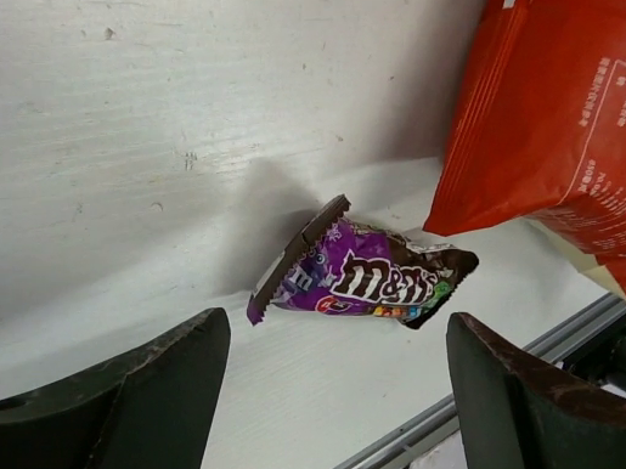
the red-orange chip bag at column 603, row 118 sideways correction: right by 10.1 cm
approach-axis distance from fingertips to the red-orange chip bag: 7.8 cm
